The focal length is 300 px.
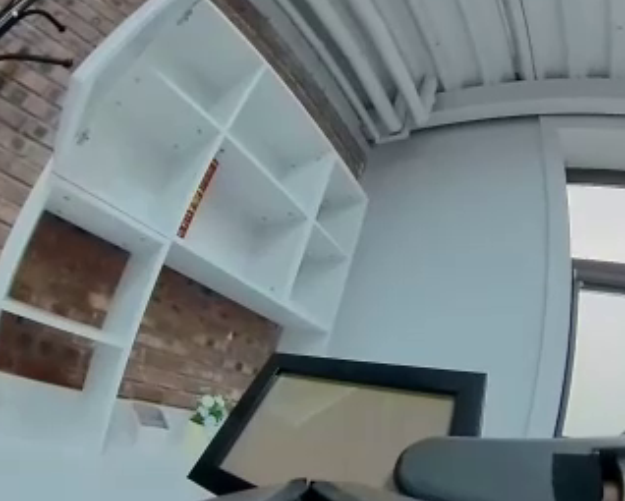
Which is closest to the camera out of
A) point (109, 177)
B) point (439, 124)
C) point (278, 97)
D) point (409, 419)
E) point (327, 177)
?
point (409, 419)

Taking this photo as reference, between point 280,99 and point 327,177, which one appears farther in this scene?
point 327,177

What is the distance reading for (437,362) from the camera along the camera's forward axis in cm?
112.7

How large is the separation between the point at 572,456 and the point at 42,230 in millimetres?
1002

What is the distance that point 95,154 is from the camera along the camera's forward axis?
73.2 cm

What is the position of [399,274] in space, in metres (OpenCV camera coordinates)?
(0.433, 0.106, 1.458)

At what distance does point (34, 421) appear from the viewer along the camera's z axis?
429 mm

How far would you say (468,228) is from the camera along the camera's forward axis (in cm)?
140.2

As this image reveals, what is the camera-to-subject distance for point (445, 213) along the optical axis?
152.2 centimetres

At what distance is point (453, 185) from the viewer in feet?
5.228

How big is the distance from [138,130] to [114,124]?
6.9 cm

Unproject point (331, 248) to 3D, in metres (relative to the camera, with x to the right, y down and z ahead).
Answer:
(0.074, -0.009, 1.211)

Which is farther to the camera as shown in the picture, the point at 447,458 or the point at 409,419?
the point at 409,419

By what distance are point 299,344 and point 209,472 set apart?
107.3 cm

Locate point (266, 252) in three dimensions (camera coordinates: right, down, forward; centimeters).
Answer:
(-16.7, 0.4, 109.2)

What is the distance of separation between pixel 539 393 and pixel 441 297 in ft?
1.893

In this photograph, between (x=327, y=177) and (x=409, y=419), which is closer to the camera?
(x=409, y=419)

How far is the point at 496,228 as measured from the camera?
1.327m

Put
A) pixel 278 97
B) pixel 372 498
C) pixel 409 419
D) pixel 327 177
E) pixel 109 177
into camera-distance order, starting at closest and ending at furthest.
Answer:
pixel 372 498 → pixel 409 419 → pixel 109 177 → pixel 278 97 → pixel 327 177

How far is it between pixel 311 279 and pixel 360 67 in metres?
1.096

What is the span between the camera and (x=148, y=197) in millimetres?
848

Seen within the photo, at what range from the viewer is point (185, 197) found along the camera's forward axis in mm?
698

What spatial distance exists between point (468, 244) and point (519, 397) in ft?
2.392
